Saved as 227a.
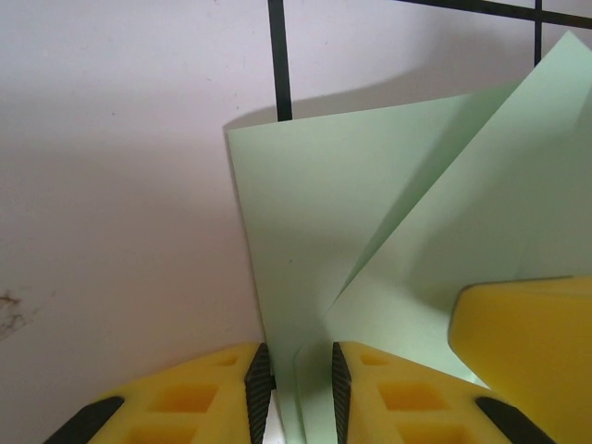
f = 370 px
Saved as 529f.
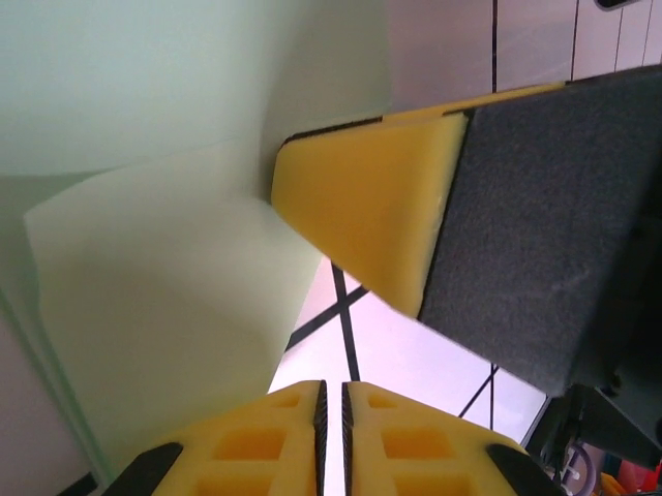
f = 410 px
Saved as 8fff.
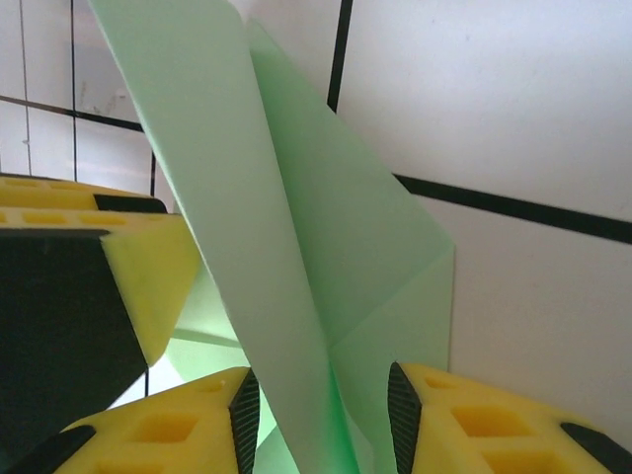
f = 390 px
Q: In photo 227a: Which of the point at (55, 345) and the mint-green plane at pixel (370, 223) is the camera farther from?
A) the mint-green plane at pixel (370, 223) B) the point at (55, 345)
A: A) the mint-green plane at pixel (370, 223)
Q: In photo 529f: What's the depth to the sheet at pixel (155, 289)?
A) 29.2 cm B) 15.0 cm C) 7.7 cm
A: C) 7.7 cm
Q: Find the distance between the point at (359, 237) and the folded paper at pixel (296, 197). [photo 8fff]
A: 2.6 cm
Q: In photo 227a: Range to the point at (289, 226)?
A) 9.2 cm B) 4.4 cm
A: A) 9.2 cm
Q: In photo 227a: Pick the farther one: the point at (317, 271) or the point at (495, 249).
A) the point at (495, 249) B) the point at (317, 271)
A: A) the point at (495, 249)
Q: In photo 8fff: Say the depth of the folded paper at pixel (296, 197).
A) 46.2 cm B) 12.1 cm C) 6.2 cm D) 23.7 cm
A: B) 12.1 cm
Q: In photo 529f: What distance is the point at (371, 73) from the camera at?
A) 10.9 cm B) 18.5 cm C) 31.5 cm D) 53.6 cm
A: A) 10.9 cm
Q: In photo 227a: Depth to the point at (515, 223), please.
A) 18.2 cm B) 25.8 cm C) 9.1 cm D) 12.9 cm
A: D) 12.9 cm
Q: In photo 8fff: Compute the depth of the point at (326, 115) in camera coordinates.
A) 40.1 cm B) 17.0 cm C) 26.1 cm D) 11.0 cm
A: D) 11.0 cm
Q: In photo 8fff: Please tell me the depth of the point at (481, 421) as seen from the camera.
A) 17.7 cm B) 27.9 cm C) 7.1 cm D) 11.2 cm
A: C) 7.1 cm
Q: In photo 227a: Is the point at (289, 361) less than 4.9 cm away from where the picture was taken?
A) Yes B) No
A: B) No
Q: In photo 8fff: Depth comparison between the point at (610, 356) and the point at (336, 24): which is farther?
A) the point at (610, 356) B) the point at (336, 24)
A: B) the point at (336, 24)
